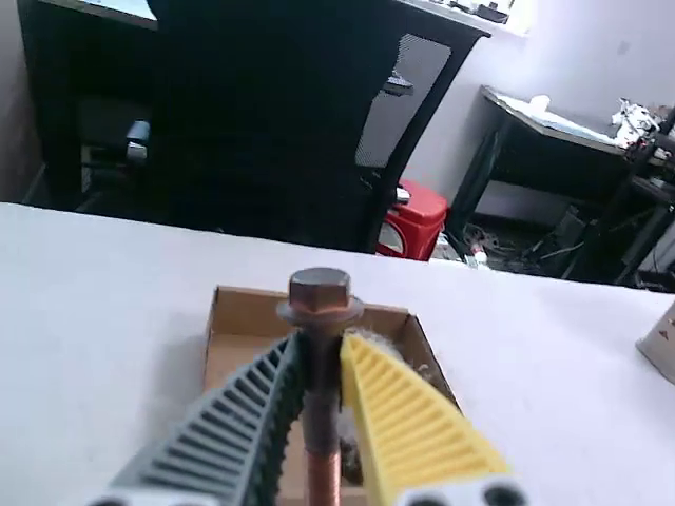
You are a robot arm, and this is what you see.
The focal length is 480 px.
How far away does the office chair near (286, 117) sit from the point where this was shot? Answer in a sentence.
The office chair near (286, 117) lies at roughly 73.8 centimetres from the camera.

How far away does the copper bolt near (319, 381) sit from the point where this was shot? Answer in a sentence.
The copper bolt near (319, 381) lies at roughly 12.3 centimetres from the camera.

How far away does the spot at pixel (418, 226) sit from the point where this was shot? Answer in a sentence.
The spot at pixel (418, 226) lies at roughly 136.4 centimetres from the camera.

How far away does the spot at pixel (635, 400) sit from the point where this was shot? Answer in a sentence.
The spot at pixel (635, 400) lies at roughly 45.4 centimetres from the camera.

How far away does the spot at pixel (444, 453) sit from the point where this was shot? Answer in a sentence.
The spot at pixel (444, 453) lies at roughly 8.3 centimetres from the camera.

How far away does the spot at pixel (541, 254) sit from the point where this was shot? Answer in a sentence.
The spot at pixel (541, 254) lies at roughly 199.2 centimetres from the camera.

